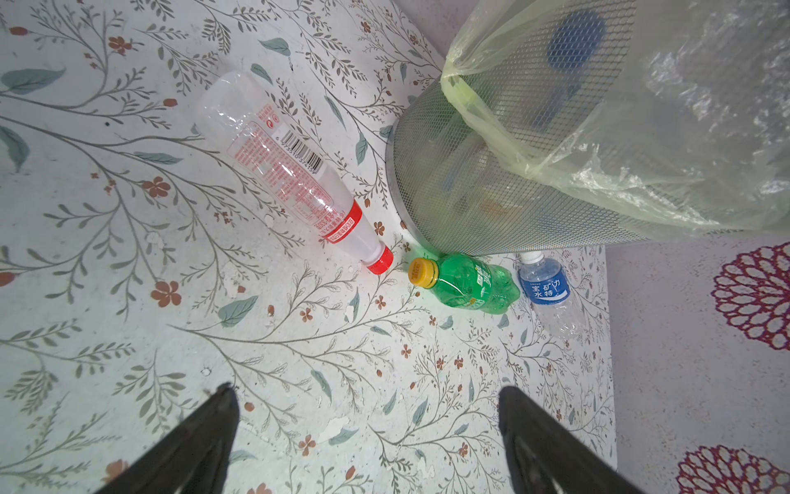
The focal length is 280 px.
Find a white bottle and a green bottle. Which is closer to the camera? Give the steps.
White bottle: at (237, 119), depth: about 19.0 cm
Green bottle: at (470, 283), depth: about 31.1 cm
Depths: 19.0 < 31.1
Closer: white bottle
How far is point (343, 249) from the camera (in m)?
0.27
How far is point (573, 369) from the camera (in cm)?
51.6
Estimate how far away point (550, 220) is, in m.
0.23
